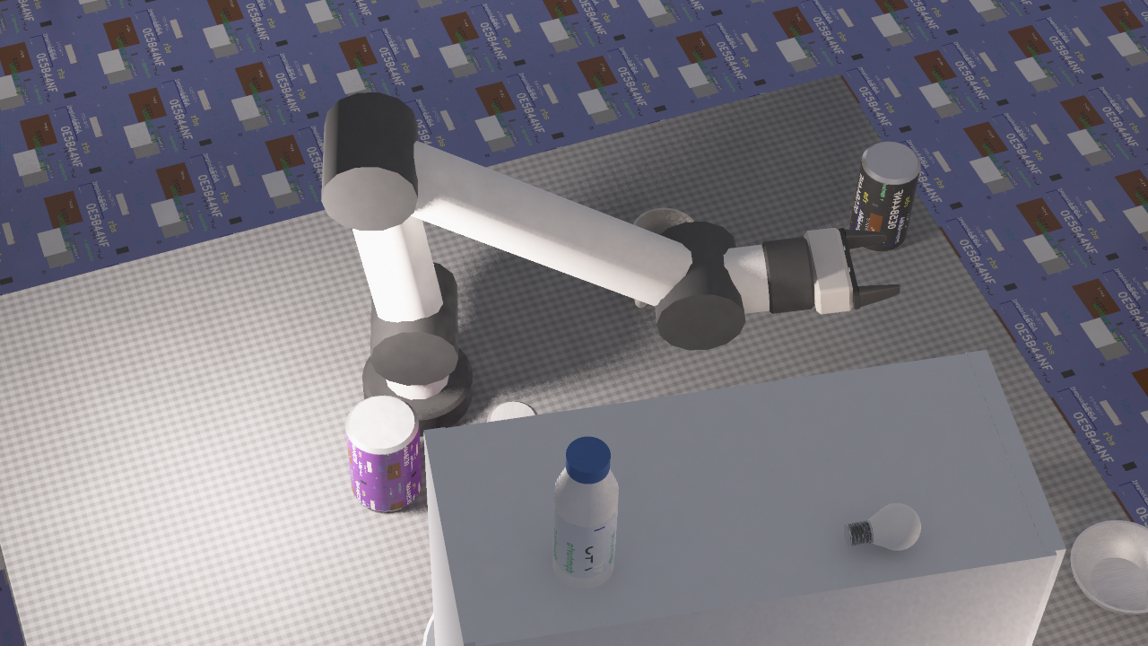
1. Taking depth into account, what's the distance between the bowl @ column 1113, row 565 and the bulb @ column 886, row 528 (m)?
0.77
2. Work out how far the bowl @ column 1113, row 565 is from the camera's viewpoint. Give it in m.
2.23
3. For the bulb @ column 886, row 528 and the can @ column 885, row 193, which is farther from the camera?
can
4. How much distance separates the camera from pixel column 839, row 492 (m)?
1.60
